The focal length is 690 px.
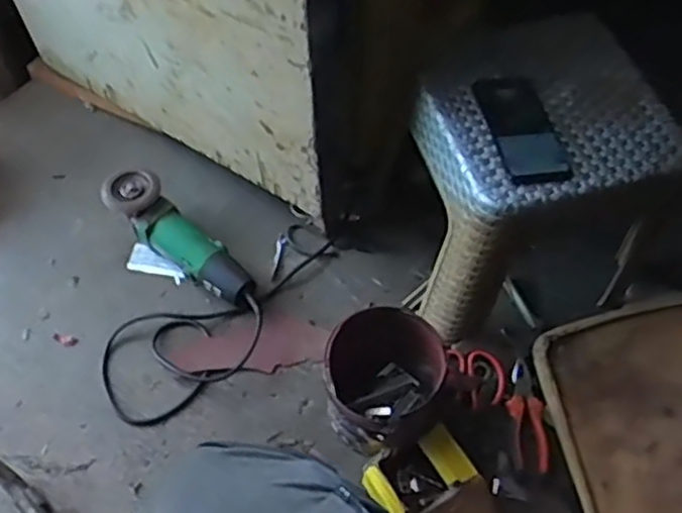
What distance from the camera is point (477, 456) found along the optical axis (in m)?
0.897

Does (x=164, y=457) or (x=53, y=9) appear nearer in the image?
(x=164, y=457)

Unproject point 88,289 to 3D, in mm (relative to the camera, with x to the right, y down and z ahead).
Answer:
(-367, 48, 1003)

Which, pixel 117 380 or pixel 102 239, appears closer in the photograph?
pixel 117 380

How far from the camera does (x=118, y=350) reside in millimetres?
952

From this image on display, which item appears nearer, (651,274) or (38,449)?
(38,449)

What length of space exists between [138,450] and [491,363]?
482mm

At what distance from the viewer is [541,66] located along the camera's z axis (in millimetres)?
900

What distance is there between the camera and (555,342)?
946mm

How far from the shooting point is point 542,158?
0.786m

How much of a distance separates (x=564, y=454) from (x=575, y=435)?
2.9cm

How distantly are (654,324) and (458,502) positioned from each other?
371 millimetres

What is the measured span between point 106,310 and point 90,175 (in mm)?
251

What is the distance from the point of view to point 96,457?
0.879 meters

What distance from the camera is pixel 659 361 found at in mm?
915

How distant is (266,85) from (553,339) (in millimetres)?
511

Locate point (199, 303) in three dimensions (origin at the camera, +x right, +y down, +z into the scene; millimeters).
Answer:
(-204, 68, 995)

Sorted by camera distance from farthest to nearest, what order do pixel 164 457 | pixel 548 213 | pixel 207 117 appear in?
pixel 207 117 > pixel 164 457 > pixel 548 213

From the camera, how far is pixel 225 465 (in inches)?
26.69

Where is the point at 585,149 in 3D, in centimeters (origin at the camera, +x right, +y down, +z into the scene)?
(28.7, -12.5, 81.0)

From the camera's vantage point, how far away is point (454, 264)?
85.0 centimetres

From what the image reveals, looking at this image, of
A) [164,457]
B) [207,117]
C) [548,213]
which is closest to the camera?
[548,213]

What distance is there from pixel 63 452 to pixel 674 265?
0.896 meters
